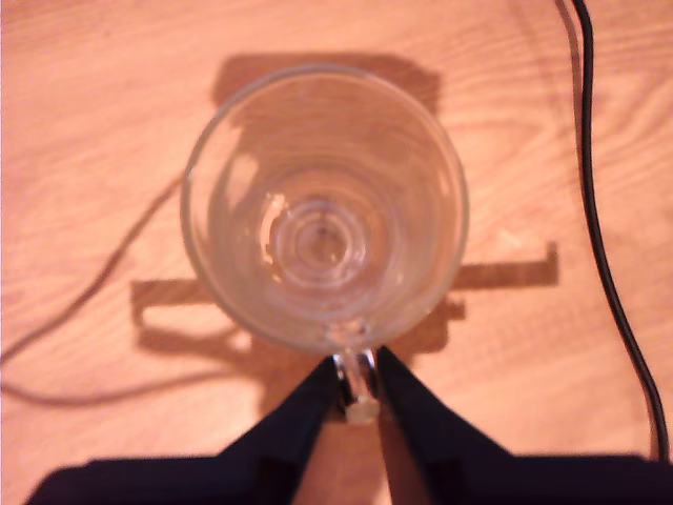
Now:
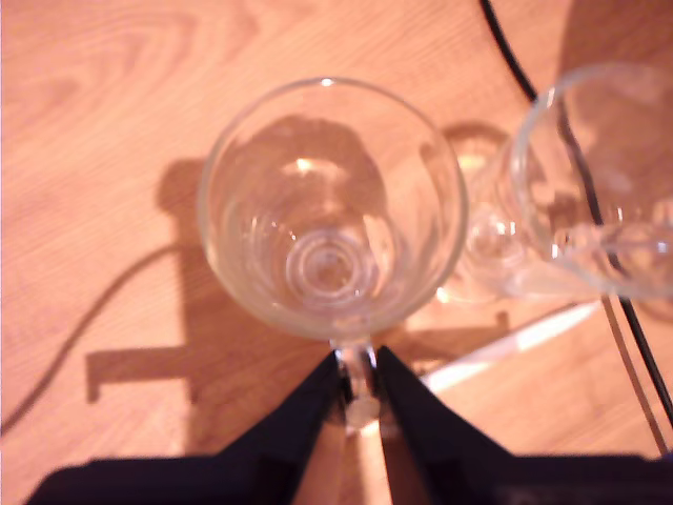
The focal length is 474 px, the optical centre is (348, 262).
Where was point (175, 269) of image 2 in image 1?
hidden
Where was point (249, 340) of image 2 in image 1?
out of view
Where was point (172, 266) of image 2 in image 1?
hidden
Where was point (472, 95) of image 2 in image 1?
[553, 316]
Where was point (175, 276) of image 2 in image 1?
hidden
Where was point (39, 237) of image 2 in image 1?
[80, 422]
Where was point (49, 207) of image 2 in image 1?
[93, 392]
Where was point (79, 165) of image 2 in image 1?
[127, 351]
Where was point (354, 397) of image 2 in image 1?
moved
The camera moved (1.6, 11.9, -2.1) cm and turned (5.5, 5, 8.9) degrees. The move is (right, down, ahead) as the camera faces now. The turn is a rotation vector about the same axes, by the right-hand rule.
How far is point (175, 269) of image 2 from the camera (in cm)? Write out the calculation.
In image 1: hidden, so can't triangulate
Depth by eye ≈ 21.5 cm
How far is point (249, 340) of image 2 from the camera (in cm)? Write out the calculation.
In image 1: out of view, so can't triangulate
Depth by eye ≈ 21.4 cm
